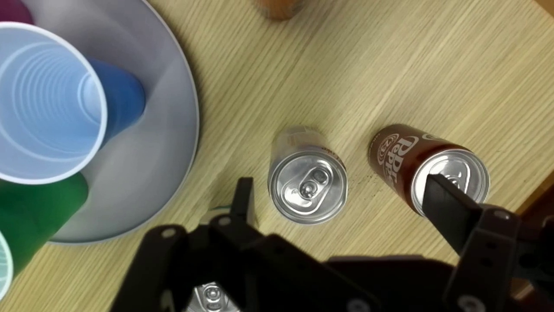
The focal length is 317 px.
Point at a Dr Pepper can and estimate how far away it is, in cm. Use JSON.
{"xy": [403, 160], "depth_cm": 23.7}
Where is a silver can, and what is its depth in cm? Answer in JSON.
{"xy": [308, 186], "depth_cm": 21.6}
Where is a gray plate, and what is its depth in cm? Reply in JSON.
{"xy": [173, 130], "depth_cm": 30.8}
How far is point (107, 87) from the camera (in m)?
0.201
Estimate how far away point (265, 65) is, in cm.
29.9
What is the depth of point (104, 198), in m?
0.324
